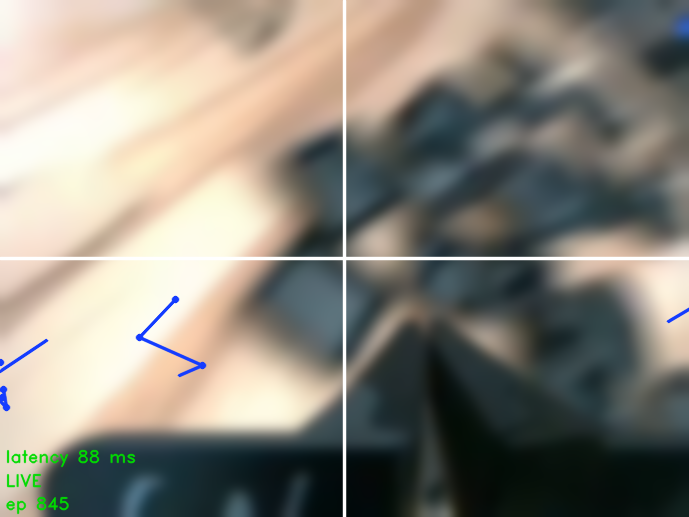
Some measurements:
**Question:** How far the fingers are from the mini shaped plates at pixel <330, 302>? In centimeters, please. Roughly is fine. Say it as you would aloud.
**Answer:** fifteen centimetres

